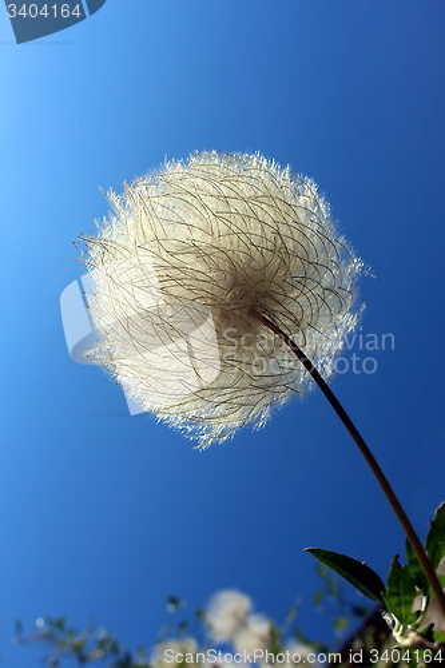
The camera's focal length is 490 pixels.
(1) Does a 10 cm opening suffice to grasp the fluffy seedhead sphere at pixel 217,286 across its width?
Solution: Yes.
